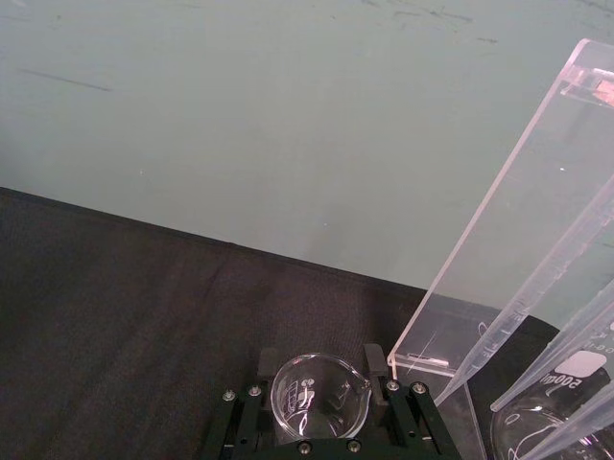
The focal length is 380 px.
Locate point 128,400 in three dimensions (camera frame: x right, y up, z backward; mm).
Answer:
(-90, -86, -190)

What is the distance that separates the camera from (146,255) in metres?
0.264

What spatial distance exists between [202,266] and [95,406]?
108mm

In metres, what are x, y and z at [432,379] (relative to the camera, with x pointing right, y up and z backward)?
(0.079, -0.093, -0.233)

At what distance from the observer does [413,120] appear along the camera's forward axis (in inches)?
19.78

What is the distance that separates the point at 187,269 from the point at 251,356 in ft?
0.261

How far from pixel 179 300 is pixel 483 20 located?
436 mm

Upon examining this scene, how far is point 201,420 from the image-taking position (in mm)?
190

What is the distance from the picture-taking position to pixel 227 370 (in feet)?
0.697

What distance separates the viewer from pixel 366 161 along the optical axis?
55.0 cm

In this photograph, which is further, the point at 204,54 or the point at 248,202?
the point at 248,202

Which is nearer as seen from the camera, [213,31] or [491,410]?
[491,410]

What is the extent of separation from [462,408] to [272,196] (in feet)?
1.444

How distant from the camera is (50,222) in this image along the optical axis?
267mm

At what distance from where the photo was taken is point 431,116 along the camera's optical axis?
1.626 feet

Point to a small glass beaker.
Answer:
(319, 396)

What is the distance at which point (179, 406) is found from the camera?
0.193 m

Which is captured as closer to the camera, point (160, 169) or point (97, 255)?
point (97, 255)
